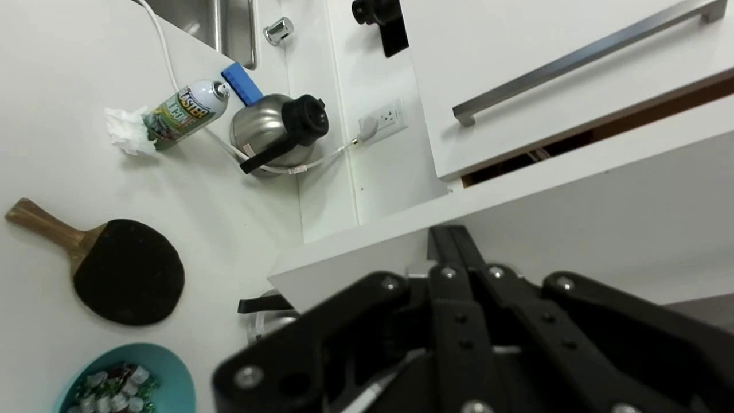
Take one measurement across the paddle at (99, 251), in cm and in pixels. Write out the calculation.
True size ≈ 12.3 cm
Opposite edges: (71, 280), (132, 219)
Size in pixels = √((132 − 71)² + (280 − 219)²) = 86 px
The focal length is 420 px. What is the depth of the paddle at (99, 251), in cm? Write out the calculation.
Depth = focal length × true size / size in pixels = 420 × 12.3 / 86 = 60.1 cm
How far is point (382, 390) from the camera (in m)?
0.087
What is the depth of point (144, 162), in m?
0.722
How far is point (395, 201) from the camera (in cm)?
89.3
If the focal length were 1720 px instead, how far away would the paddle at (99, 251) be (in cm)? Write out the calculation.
Depth = focal length × true size / size in pixels = 1720 × 12.3 / 86 = 246.0 cm
